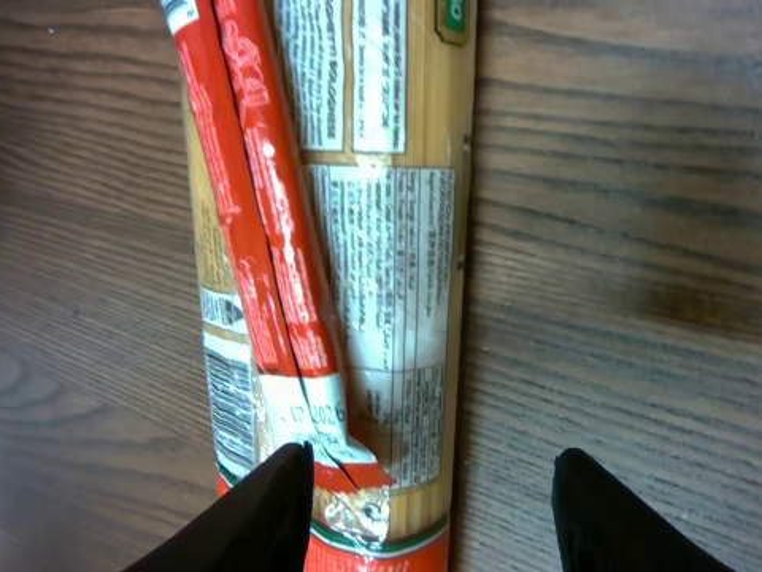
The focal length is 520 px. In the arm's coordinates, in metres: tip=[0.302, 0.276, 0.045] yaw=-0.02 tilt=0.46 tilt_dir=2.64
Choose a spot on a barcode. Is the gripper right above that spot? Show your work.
Barcode: at (227, 372)
Spot straight below the gripper: (515, 373)
Offset right in the image: about -0.078 m
Offset up in the image: about -0.004 m
Image right, in the arm's axes = (cos(yaw), sin(yaw)) = (cos(-0.02), sin(-0.02)) = (1.000, -0.020)
Image up, in the arm's axes = (-sin(yaw), cos(yaw)) = (0.020, 1.000)
Move = offset right * image right + offset up * image up = -0.078 * (1.000, -0.020) + (-0.004) * (0.020, 1.000) = (-0.078, -0.002) m
Goal = tip + move = (0.302, 0.276) + (-0.078, -0.002) = (0.224, 0.274) m
Length of the move = sqrt((-0.078)^2 + (-0.002)^2) = 0.078 m
Lined up (within 0.02 m)? 0.078 >= 0.02, so no
